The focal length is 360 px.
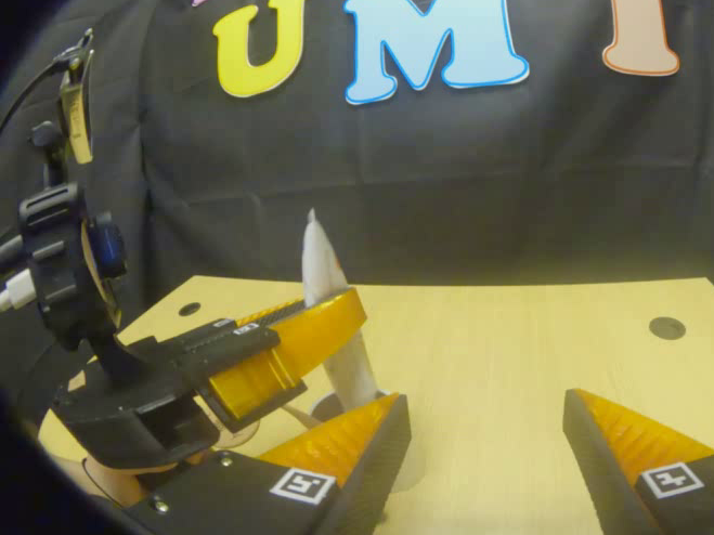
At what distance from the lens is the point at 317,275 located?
239 mm

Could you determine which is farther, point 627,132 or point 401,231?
point 401,231

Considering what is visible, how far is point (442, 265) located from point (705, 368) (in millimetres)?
535

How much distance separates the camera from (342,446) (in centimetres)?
10.9

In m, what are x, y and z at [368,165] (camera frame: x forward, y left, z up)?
(0.679, -0.015, 0.229)

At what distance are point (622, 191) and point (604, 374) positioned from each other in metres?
0.387

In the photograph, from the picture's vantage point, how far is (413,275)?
748mm

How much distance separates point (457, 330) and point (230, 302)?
1.541ft

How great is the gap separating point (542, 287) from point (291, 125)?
2.120 feet

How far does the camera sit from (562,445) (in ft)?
0.845

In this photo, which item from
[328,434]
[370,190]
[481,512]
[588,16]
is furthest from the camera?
[370,190]

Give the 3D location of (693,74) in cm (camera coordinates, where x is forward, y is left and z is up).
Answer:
(29.2, -52.8, 39.2)

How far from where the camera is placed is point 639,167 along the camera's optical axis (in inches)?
17.05

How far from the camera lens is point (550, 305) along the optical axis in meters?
0.468

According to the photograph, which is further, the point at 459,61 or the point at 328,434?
the point at 459,61

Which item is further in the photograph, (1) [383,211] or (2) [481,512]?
(1) [383,211]

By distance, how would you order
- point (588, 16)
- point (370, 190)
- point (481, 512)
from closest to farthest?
point (481, 512) → point (588, 16) → point (370, 190)

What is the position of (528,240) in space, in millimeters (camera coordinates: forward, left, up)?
(598, -319, 56)

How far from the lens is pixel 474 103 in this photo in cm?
52.4

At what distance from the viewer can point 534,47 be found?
41.9 cm

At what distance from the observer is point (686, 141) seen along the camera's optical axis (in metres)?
0.363

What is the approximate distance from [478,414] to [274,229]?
0.690 m

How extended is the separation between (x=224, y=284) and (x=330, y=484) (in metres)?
0.770
